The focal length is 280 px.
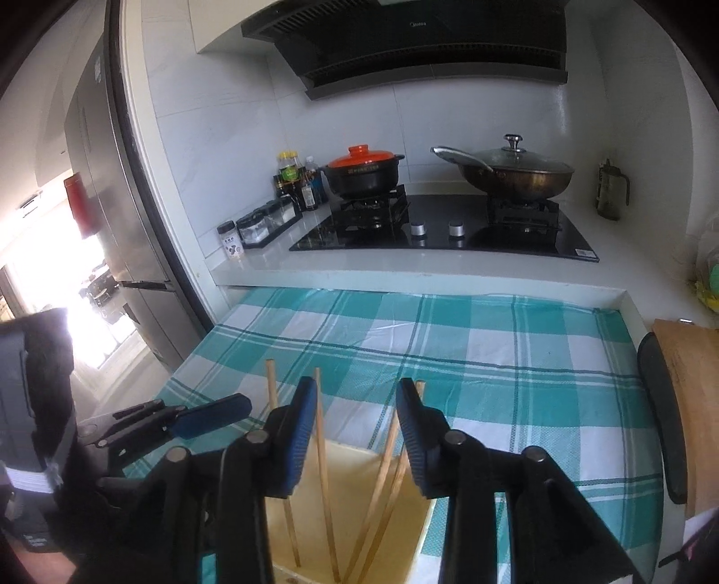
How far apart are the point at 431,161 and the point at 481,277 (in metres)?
0.62

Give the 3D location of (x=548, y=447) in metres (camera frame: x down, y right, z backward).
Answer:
(0.163, 0.231, -0.240)

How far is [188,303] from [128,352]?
82.34 inches

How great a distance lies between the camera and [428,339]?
43.3 cm

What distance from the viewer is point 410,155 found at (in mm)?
861

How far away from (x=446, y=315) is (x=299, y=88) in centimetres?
101.3

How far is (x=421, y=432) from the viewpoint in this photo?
0.09m

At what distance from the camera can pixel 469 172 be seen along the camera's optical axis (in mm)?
550

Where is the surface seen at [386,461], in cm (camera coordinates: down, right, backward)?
(10.7, 2.2, -17.5)

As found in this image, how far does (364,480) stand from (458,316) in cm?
34.1

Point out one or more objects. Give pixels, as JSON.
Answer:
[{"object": "black gas hob", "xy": [450, 225]}, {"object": "fridge", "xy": [113, 202]}, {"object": "wooden board", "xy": [692, 404]}]

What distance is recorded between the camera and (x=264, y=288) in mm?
674

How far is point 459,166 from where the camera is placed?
0.59 m

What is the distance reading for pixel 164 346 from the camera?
127.8 centimetres

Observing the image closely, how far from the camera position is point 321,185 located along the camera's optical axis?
101.0cm

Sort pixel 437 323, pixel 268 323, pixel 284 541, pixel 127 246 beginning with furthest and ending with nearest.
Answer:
pixel 127 246 → pixel 268 323 → pixel 437 323 → pixel 284 541

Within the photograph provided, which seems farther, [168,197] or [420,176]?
[420,176]

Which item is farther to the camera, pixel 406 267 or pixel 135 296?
pixel 135 296
